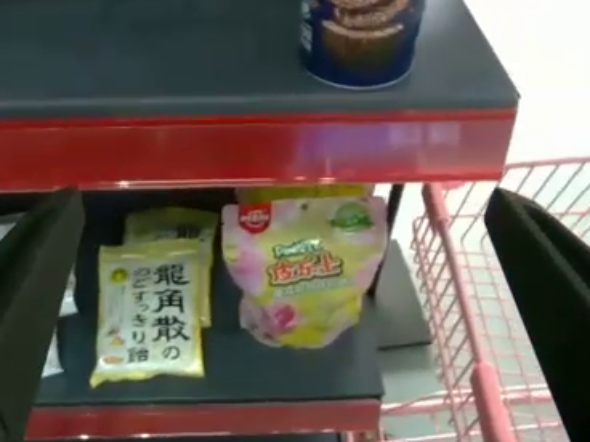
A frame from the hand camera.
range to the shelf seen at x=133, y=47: 318 millimeters
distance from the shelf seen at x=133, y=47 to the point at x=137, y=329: 415 millimeters
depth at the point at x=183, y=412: 618 millimeters
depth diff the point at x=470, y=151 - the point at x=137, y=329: -331 millimeters
